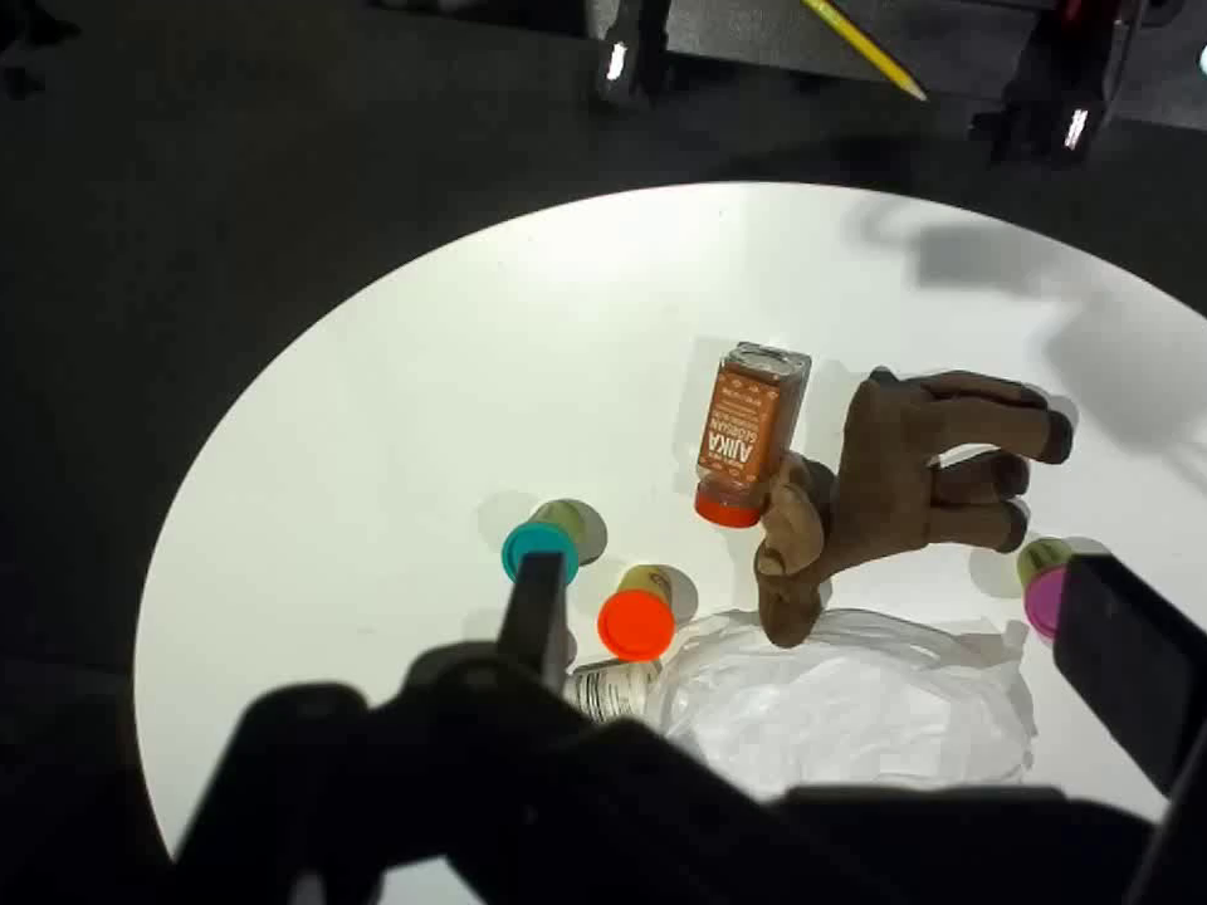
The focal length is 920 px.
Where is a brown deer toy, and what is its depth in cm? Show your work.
Position in the image: (883, 473)
Edge pixels: (763, 538), (1059, 410)
Span in pixels = sqrt((1059 - 763)^2 + (538 - 410)^2) = 322 px
Real span: about 19.2 cm
Distance = focal length * real span / span in pixels = 920 * 19.2 / 322 = 54.9 cm
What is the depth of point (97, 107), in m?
1.422
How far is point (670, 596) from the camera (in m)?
0.635
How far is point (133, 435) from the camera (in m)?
1.628
